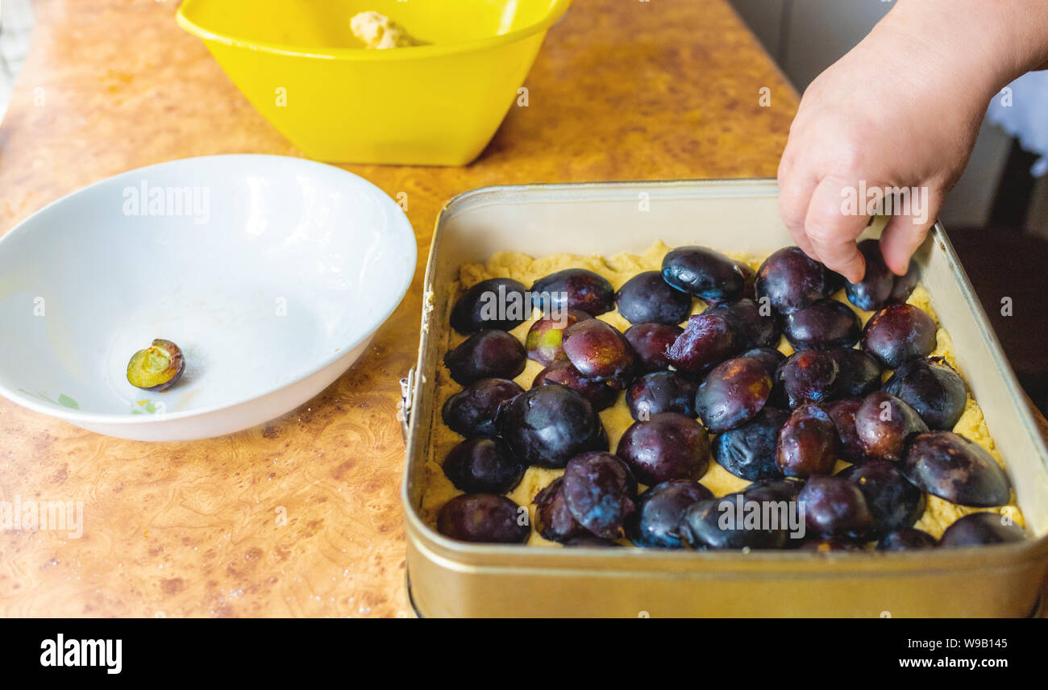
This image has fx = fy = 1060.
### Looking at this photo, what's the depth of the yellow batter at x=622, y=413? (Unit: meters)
around 0.48 m

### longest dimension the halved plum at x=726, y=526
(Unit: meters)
around 0.04 m

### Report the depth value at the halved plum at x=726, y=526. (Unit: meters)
around 0.40 m

